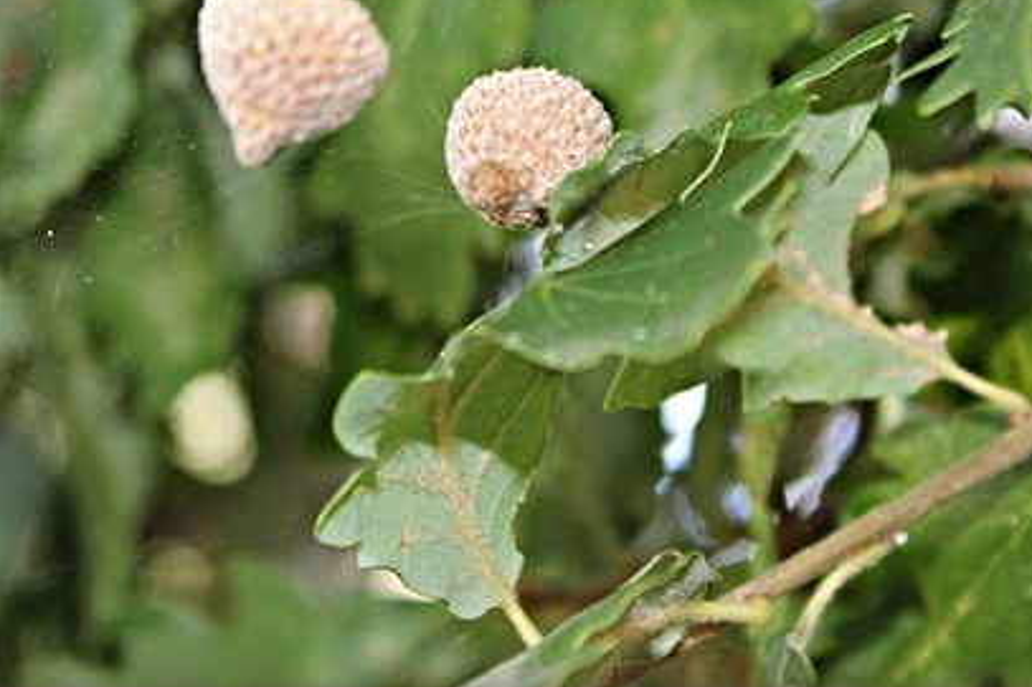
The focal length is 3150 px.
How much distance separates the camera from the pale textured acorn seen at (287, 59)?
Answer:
29.1 centimeters
